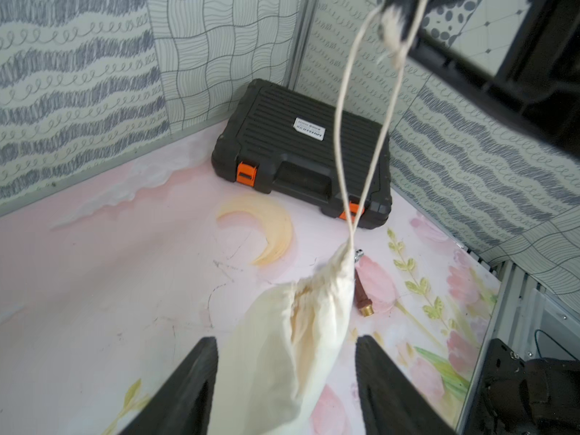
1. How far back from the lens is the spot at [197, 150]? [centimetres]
About 53.9 centimetres
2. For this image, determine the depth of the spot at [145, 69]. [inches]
About 16.9 inches
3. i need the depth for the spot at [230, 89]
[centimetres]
About 60.7 centimetres
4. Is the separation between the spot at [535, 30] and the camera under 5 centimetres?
No
